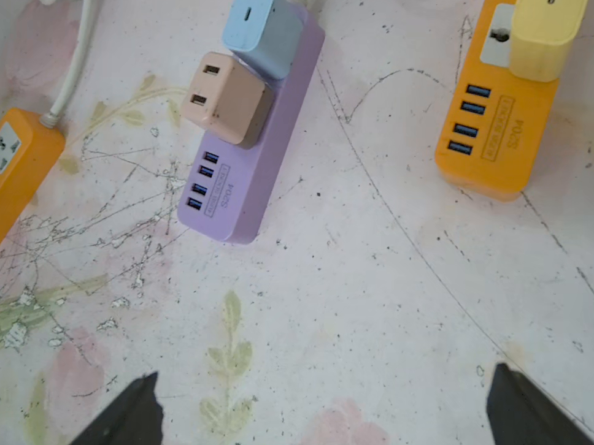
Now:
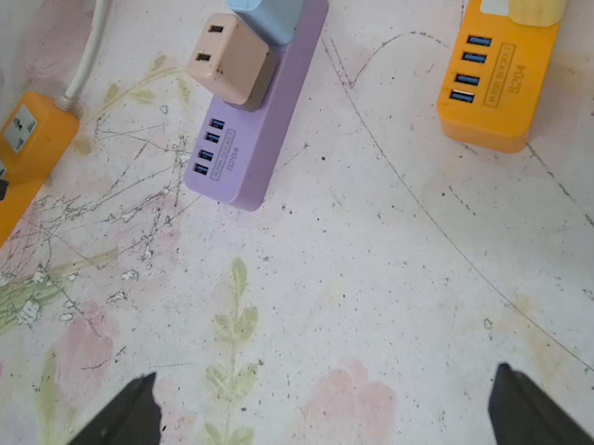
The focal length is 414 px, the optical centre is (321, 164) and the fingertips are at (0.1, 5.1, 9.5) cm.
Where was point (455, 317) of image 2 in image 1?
[448, 363]
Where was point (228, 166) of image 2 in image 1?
[223, 202]
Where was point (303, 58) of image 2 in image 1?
[298, 91]
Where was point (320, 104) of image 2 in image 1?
[316, 137]
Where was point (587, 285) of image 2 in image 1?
[577, 337]
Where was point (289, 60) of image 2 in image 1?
[285, 96]
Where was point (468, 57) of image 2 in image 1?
[467, 107]
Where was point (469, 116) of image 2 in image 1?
[467, 168]
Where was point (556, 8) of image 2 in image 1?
[556, 64]
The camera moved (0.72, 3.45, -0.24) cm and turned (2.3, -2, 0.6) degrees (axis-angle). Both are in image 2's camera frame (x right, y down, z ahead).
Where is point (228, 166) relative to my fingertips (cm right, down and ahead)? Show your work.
Same point in image 1: (223, 202)
Lens distortion: small
With the camera's turn undone = (223, 202) rotated by (-2.3, 2, -0.6) degrees = (238, 219)
Shift in y = 219 - 166 = 53 px
Pixels from centre = 219 - 164 = 55 px
Depth = (focal length * move down - pixels from centre * move ahead) / shift = (414 * 3.45 - 55 * (-0.24)) / 53 = (1428.3 - (-13.2)) / 53 = 1441.5 / 53 = 27.2 cm
Right of the camera = (x - centre x) * depth / focal length = (228 - 321) * 27.2 / 414 = -6.1 cm
Down from the camera = (y - centre y) * depth / focal length = (166 - 164) * 27.2 / 414 = 0.1 cm
Offset = (right, down, depth) - fingertips = (-6.1, 0.1, 27.2) - (0.1, 5.1, 9.5) = (-6.2, -5.0, 17.7) cm
Would the fingertips close on that exact spot? no
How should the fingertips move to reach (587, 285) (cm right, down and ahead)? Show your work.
Same point in image 1: (577, 337)
Lens distortion: small
With the camera's turn undone = (577, 337) rotated by (-2.3, 2, -0.6) degrees = (604, 358)
Shift in y = 358 - 285 = 73 px
Pixels from centre = 358 - 164 = 194 px
Depth = (focal length * move down - pixels from centre * move ahead) / shift = (414 * 3.45 - 194 * (-0.24)) / 73 = (1428.3 - (-46.56)) / 73 = 1474.86 / 73 = 20.2 cm
Right of the camera: about 13.0 cm
Down from the camera: about 5.6 cm
Offset = (right, down, depth) - fingertips = (13.0, 5.6, 20.2) - (0.1, 5.1, 9.5) = (12.9, 0.5, 10.7) cm
Would the fingertips close on that exact spot? no
